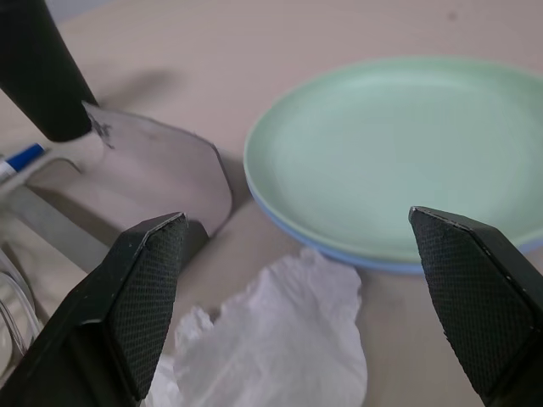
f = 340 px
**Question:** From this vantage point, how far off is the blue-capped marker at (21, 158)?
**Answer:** About 31.6 cm.

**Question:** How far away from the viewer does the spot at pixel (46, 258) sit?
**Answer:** About 23.6 cm.

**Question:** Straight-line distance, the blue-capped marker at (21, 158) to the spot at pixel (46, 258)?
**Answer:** About 13.8 cm.

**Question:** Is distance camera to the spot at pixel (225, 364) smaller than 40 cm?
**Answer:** Yes.

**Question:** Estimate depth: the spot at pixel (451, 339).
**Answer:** About 7.8 cm.

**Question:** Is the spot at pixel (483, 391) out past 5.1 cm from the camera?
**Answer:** Yes.

